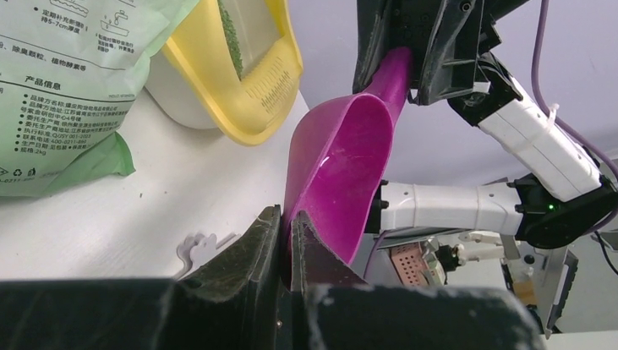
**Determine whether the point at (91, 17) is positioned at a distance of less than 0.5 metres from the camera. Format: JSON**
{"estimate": true}

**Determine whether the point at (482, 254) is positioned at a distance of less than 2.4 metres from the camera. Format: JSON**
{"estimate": true}

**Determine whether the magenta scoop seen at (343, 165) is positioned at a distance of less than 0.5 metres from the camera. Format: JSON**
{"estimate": true}

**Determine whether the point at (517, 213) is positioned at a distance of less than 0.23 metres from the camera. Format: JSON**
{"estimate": false}

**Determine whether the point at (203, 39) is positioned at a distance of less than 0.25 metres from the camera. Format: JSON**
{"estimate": false}

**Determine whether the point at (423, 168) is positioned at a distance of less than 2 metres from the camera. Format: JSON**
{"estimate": true}

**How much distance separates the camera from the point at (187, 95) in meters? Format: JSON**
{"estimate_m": 0.392}

